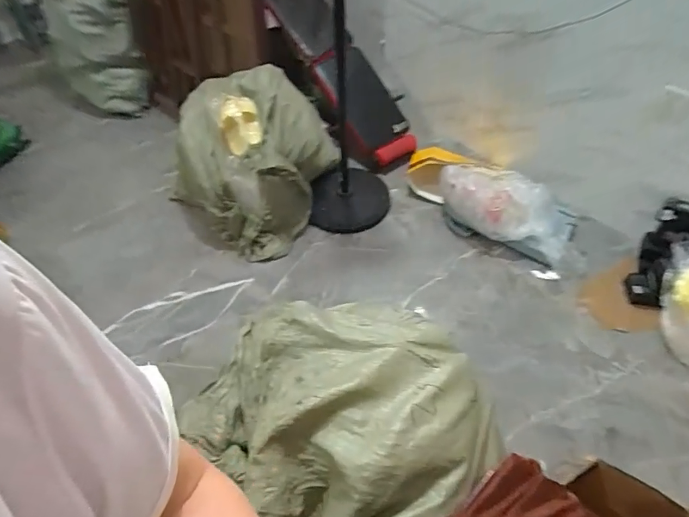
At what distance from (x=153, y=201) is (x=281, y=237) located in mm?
746

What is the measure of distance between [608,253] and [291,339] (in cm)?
144.7

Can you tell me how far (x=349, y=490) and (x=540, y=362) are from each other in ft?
3.08

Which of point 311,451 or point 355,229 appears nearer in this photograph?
point 311,451

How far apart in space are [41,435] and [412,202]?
1823 millimetres

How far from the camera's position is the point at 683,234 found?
56.80 inches

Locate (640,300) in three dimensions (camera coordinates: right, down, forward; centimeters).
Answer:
(105.1, 15.0, 148.2)

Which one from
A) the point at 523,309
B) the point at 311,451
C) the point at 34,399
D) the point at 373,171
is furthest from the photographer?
the point at 373,171

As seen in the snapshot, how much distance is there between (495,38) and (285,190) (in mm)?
1007

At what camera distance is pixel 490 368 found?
4.640 feet

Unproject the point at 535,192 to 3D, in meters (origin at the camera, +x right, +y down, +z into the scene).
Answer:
(0.752, -0.261, 1.644)

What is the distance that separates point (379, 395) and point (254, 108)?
4.322 ft

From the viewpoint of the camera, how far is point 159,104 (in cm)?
238.4

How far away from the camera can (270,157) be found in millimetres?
1648

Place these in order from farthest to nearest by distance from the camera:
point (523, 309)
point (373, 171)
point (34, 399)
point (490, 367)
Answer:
1. point (373, 171)
2. point (523, 309)
3. point (490, 367)
4. point (34, 399)

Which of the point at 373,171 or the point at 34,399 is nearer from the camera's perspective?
the point at 34,399

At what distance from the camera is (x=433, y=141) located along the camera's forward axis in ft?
7.48

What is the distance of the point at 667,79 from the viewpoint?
130.9cm

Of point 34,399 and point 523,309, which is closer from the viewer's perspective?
point 34,399

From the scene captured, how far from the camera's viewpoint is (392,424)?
0.79 meters

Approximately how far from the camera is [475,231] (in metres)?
1.68

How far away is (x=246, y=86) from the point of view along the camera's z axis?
68.88 inches

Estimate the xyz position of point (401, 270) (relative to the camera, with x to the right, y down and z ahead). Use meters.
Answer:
(0.228, 0.049, 1.674)
